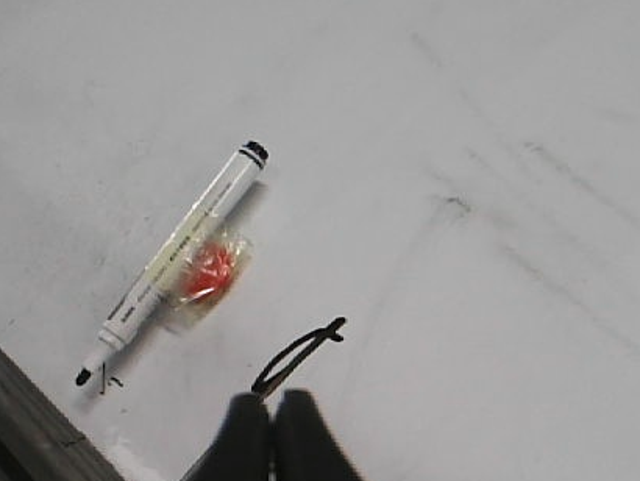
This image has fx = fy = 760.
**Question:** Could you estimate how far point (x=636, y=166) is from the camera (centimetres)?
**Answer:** 32 centimetres

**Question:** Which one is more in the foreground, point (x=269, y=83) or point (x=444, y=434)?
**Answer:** Point (x=444, y=434)

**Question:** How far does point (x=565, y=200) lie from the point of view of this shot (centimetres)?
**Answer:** 32 centimetres

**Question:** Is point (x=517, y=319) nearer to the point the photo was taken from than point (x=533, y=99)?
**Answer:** Yes

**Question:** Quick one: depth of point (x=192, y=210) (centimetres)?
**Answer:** 39 centimetres

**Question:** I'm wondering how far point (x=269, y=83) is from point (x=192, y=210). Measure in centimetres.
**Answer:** 9 centimetres

